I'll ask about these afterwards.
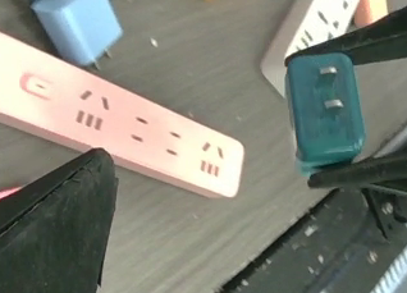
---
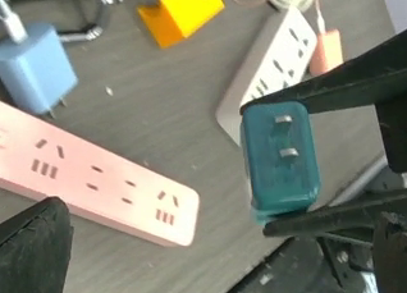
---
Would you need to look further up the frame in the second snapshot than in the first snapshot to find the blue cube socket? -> no
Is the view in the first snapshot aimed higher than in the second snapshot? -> no
